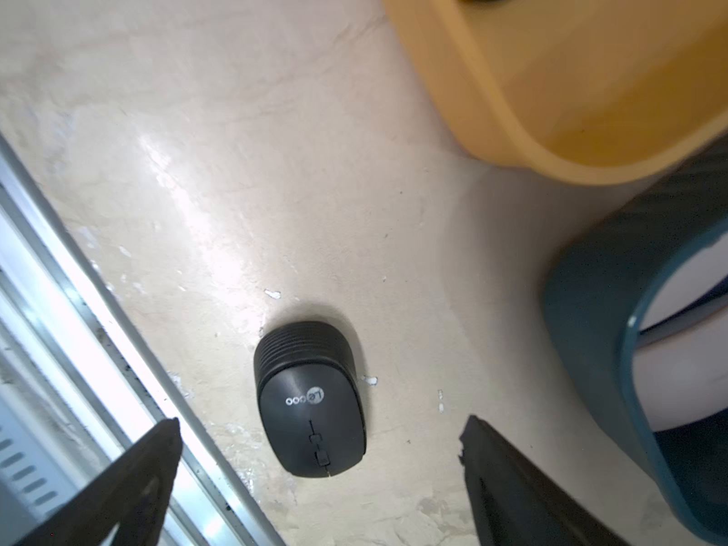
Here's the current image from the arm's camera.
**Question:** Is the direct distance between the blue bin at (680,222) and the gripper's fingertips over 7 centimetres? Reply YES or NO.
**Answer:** YES

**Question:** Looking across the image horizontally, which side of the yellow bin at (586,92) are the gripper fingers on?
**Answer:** left

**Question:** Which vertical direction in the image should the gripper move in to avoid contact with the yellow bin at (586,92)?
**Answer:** down

